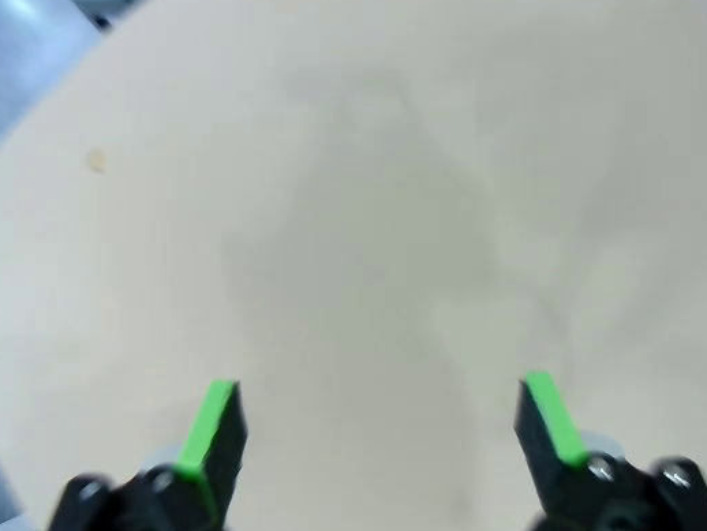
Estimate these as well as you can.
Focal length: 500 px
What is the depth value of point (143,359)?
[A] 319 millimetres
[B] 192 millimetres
A
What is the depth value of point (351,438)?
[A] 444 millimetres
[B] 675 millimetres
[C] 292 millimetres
C
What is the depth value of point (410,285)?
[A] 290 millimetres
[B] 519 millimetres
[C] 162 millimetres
A
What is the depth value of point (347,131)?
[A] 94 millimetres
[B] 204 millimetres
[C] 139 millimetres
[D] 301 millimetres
D
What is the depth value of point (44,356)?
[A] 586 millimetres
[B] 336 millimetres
B
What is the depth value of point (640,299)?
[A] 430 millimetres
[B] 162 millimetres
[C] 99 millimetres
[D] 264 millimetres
D
